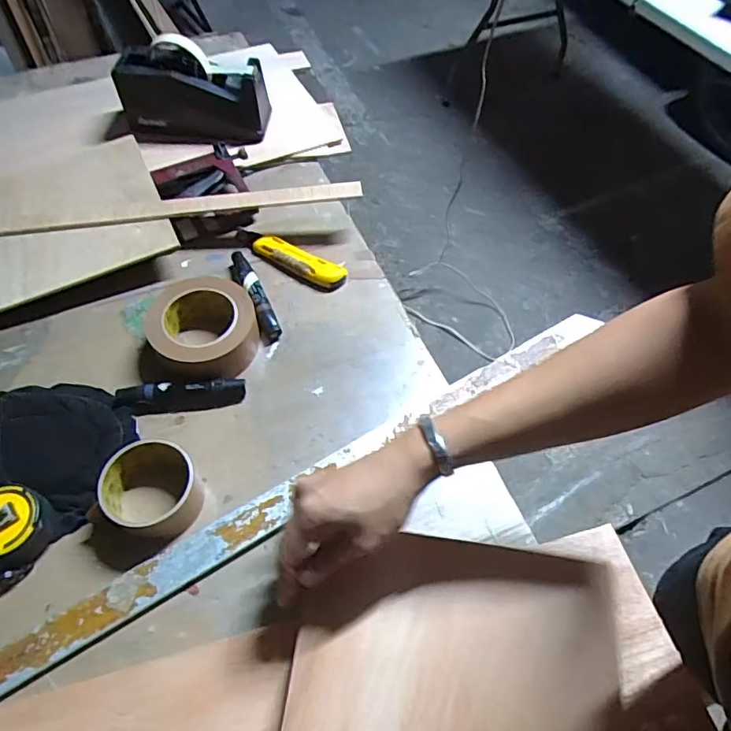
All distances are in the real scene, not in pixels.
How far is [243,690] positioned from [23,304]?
1.576ft

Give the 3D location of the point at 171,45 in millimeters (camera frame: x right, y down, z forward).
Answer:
(-269, -443, 748)

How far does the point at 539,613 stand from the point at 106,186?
0.710 meters

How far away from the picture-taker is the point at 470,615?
0.435 m

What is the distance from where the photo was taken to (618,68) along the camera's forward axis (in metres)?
2.383

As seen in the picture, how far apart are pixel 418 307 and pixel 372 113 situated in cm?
103.8

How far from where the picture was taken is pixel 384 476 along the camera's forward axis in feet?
1.283

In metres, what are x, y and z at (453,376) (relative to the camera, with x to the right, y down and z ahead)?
(0.247, 0.030, 1.518)

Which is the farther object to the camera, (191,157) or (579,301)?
(579,301)

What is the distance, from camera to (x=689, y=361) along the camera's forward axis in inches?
13.72

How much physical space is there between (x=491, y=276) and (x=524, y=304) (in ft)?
0.441

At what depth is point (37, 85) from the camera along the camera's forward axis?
918 mm

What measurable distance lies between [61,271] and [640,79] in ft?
8.582

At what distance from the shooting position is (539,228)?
1881mm

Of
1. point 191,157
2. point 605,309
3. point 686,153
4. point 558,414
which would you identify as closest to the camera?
point 558,414

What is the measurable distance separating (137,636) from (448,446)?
0.311 m

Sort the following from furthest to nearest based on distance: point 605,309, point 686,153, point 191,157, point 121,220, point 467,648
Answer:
point 686,153 > point 605,309 > point 191,157 > point 121,220 > point 467,648

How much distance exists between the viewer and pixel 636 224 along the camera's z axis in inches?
73.01

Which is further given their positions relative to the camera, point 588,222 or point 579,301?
point 588,222

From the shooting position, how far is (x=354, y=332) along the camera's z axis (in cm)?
63.8

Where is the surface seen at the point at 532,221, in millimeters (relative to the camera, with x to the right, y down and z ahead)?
(584, -504, 1896)

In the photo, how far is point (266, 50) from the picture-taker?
3.002 ft

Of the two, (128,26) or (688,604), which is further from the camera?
(128,26)
